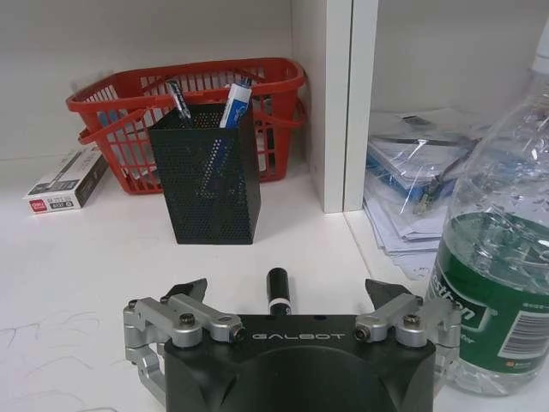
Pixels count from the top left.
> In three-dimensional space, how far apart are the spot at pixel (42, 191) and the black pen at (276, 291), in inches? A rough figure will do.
That's roughly 12 in.
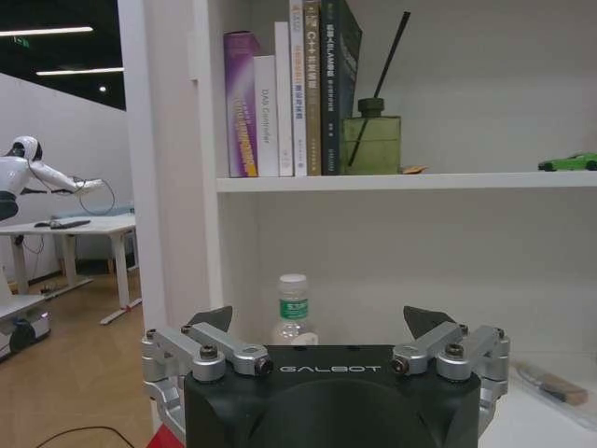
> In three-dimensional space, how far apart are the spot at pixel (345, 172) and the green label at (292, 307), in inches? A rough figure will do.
That's roughly 9 in.
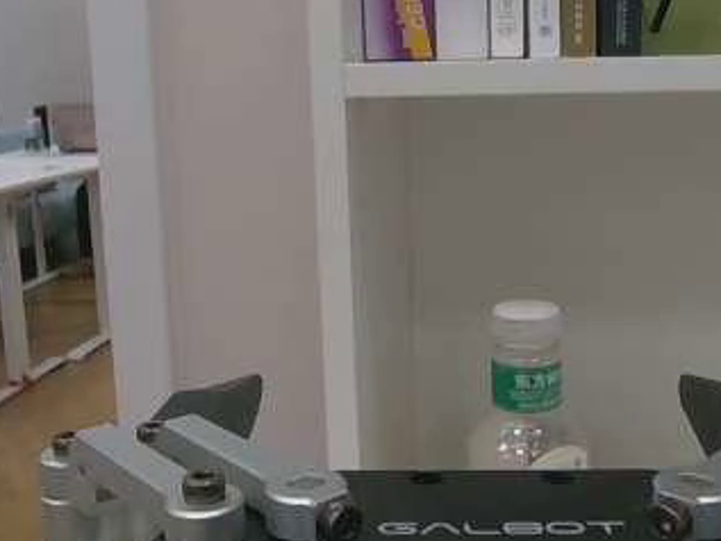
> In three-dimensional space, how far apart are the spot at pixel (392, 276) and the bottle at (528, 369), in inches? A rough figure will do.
That's roughly 6 in.
